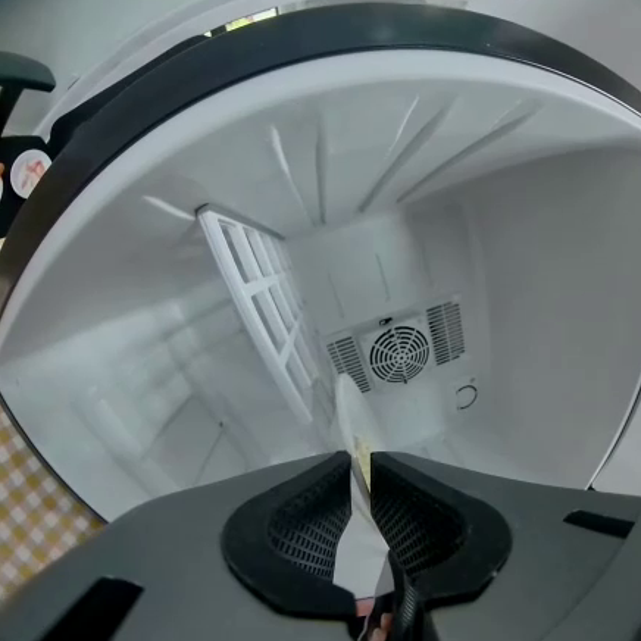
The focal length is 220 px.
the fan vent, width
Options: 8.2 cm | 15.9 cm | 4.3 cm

8.2 cm

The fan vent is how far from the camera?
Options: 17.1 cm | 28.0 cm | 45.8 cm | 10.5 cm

28.0 cm

